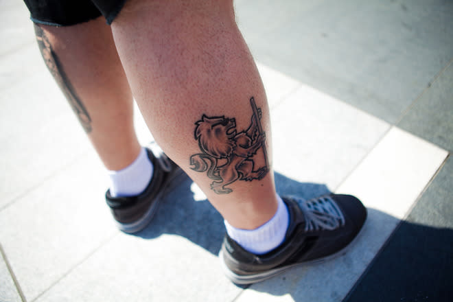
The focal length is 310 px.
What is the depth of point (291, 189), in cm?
70.5
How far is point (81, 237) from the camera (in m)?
0.68
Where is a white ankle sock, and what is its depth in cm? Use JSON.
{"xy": [263, 233], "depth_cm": 51.3}
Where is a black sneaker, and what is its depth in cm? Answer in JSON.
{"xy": [301, 238], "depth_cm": 55.5}
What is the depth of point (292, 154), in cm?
77.3
